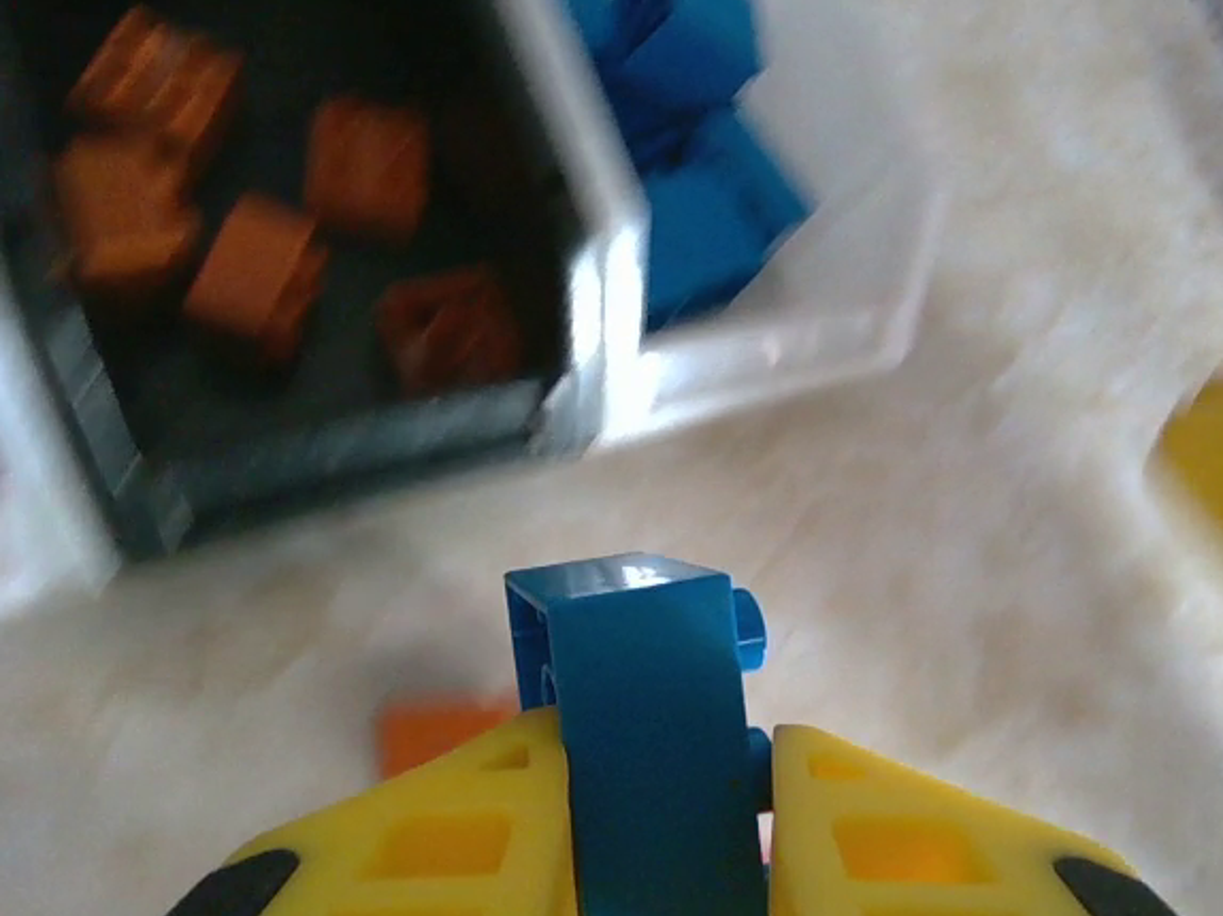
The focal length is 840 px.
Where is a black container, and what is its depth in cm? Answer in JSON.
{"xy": [197, 446], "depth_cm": 18.7}
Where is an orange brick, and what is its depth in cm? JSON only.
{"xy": [371, 148], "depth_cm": 24.8}
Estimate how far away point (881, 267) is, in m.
0.278
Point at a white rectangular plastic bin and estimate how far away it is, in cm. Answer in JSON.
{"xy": [832, 312], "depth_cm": 26.9}
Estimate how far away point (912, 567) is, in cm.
30.6
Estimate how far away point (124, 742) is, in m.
0.203
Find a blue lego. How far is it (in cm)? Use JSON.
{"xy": [685, 20], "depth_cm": 25.5}
